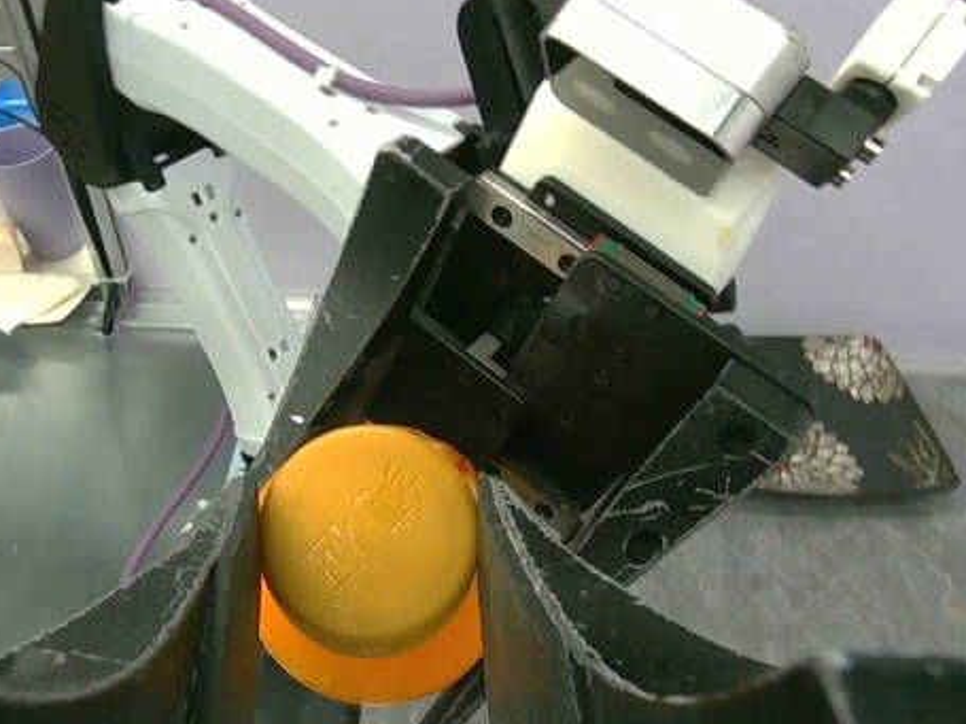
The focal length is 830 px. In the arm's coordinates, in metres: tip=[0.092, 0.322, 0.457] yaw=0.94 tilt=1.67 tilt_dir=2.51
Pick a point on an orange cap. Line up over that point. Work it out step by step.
Orange cap: at (370, 618)
Where the gripper would land: (375, 503)
Gap right in the picture ≈ 0.000 m
Gap up in the picture ≈ -0.021 m
Picture right, in the arm's axes = (cos(yaw), sin(yaw)) = (cos(0.94), sin(0.94)) = (0.590, 0.808)
Picture up, in the arm's axes = (-sin(yaw), cos(yaw)) = (-0.808, 0.590)
Move = gap right × picture right + gap up × picture up = 0.000 × (0.590, 0.808) + (-0.021) × (-0.808, 0.590) = (0.017, -0.012) m
Target = tip + move = (0.092, 0.322) + (0.017, -0.012) = (0.109, 0.310) m
Length of the move = √(0.017² + (-0.012)²) = 0.021 m
Already lined up (within 0.02 m)? 0.021 ≥ 0.02, so no
